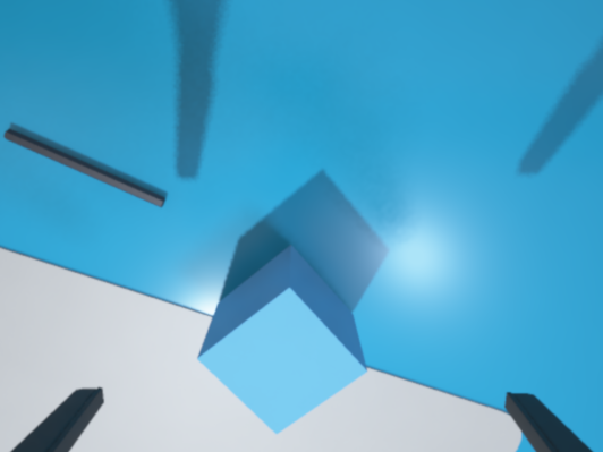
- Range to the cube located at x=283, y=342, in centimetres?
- Estimated at 13.3 centimetres.
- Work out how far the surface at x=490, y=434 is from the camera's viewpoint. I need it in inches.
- Somewhere near 7.5 inches.
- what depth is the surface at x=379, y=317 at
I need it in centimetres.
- It's 17.4 centimetres away.
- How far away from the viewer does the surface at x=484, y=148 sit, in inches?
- I'd estimate 6.1 inches.
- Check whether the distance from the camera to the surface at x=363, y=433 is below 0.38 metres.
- yes
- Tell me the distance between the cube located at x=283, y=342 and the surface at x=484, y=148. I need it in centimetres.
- Estimated: 9.5 centimetres.
